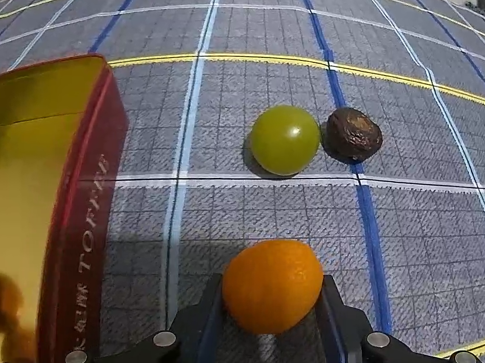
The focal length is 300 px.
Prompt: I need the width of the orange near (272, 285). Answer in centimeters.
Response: 3.8cm.

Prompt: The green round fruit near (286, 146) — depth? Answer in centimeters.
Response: 14.4cm.

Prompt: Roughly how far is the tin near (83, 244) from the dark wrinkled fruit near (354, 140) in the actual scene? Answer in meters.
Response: 0.147m.

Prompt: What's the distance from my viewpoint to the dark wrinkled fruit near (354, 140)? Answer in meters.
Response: 0.160m.

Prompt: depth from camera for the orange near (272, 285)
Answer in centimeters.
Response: 9.8cm.

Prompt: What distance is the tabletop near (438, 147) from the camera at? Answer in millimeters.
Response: 196mm.

